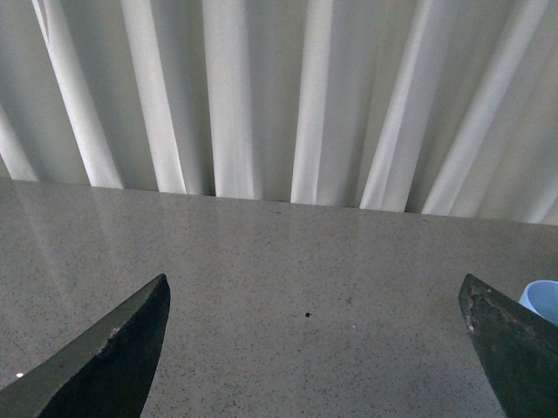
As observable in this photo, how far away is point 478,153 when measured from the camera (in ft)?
1.895

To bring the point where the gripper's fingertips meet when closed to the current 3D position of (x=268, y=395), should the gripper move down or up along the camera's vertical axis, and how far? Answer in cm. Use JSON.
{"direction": "down", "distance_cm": 16.4}

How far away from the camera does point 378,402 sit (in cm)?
34.6

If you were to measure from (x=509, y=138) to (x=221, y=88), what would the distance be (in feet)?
1.573

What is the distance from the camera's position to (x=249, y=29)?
51.6cm

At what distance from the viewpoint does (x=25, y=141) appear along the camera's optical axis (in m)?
0.700

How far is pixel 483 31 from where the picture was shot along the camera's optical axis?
0.496 meters

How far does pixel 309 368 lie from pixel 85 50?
1.976ft

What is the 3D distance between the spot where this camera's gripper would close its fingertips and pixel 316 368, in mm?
315

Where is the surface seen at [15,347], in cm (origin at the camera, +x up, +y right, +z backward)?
(-15.3, -30.2, -39.5)

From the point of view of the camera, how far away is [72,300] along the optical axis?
457 mm

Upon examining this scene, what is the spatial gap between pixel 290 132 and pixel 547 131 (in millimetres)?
420

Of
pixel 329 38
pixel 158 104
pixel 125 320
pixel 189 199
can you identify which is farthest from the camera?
pixel 189 199

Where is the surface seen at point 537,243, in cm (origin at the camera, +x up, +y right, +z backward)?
(-5.0, 43.9, -58.5)

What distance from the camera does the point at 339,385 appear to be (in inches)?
14.25

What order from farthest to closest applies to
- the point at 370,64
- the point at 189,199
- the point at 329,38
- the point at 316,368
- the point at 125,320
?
the point at 189,199 → the point at 370,64 → the point at 329,38 → the point at 316,368 → the point at 125,320

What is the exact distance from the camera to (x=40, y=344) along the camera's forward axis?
0.399 m

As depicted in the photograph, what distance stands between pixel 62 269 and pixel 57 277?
17mm

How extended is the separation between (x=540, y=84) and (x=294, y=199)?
0.435 m

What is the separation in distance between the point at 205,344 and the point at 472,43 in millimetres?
558

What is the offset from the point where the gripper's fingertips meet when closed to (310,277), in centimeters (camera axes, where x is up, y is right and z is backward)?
(-7.0, 3.8, -40.4)

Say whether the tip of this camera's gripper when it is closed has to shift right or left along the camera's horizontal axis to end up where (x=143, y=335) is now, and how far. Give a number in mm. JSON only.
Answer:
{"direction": "left", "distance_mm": 41}

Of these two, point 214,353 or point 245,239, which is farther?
point 245,239

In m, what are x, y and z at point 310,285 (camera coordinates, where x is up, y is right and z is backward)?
(-0.100, 0.045, -0.491)

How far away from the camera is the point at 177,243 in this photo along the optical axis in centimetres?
56.9

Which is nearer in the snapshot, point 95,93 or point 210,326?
point 210,326
